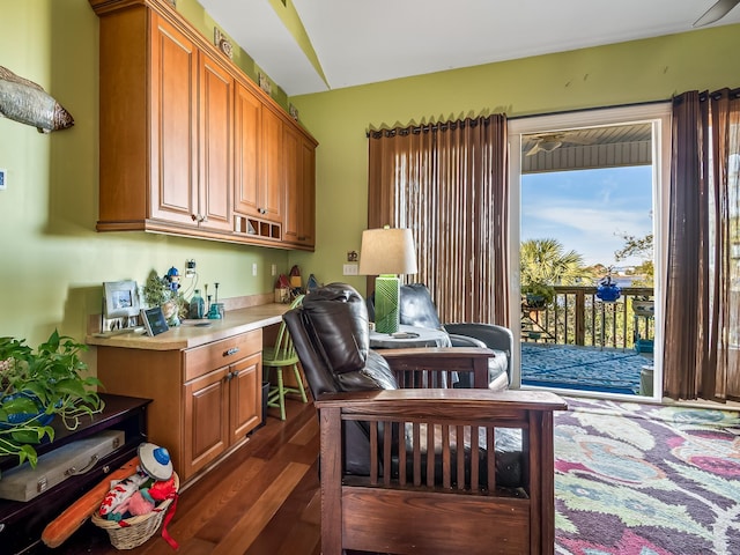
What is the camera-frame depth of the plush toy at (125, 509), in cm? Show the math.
Opposite edges: (107, 519), (151, 497)
Physical size across the view: about 19.7 cm
Size in the image = sqrt((151 - 107)^2 + (519 - 497)^2) = 49 px
Focal length: about 350 px
Depth = focal length * physical size / size in the image = 350 * 19.7 / 49 = 140.7 cm
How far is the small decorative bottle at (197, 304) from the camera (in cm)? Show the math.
Opposite edges: (196, 289), (196, 319)
Physical size across the view: about 20.7 cm
Size in the image = 319 - 289 = 30 px
Depth = focal length * physical size / size in the image = 350 * 20.7 / 30 = 241.5 cm
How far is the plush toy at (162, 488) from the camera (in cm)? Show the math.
Opposite edges: (149, 494), (176, 486)
Physical size across the view: about 12.3 cm
Size in the image = sqrt((176 - 149)^2 + (494 - 486)^2) = 28 px
Depth = focal length * physical size / size in the image = 350 * 12.3 / 28 = 153.8 cm
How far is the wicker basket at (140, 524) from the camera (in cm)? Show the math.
Opposite edges: (92, 523), (179, 479)
Physical size across the view: about 37.9 cm
Size in the image = sqrt((179 - 92)^2 + (523 - 479)^2) = 97 px
Depth = focal length * physical size / size in the image = 350 * 37.9 / 97 = 136.8 cm
